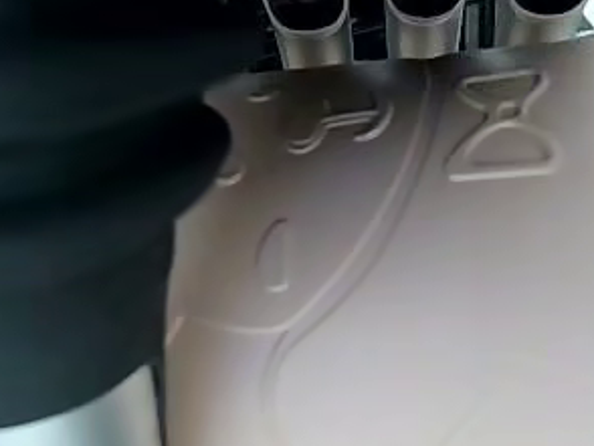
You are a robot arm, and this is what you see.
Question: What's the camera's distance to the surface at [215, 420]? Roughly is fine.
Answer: Estimated at 9 cm.

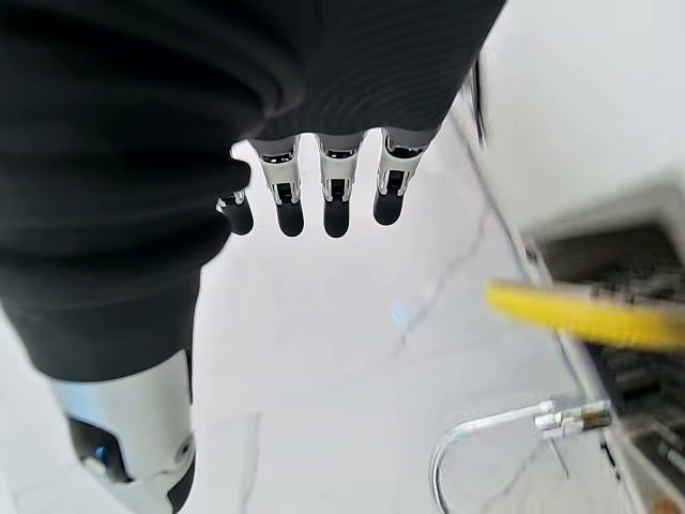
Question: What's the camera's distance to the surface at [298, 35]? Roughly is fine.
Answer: Estimated at 6 cm.

